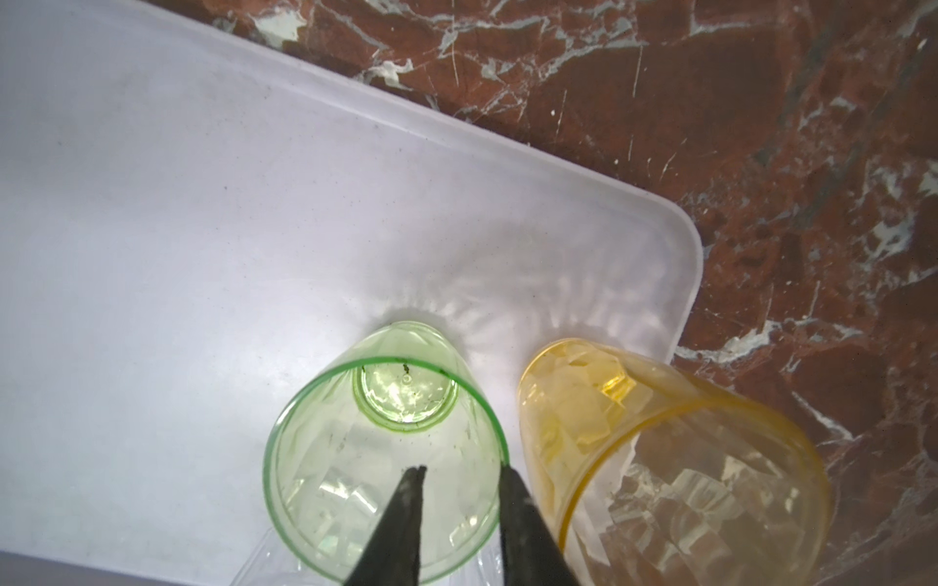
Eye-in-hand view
1. Give the horizontal offset in the image from the fingertips to the short yellow faceted tumbler seen at (610, 430).
Right: 43 millimeters
2. How far ahead of the fingertips, in the direction they point, is the short yellow faceted tumbler seen at (610, 430)?
Approx. 6 millimeters
